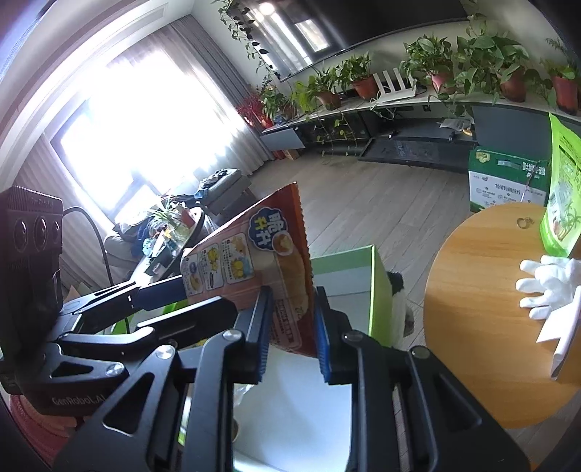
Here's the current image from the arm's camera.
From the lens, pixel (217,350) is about 0.065 meters away.
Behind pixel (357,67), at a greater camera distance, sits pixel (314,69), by 0.379 meters.
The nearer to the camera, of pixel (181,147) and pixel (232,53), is pixel (232,53).
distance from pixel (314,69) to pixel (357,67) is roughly 0.525 meters
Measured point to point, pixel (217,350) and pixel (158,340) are 0.036 meters apart.
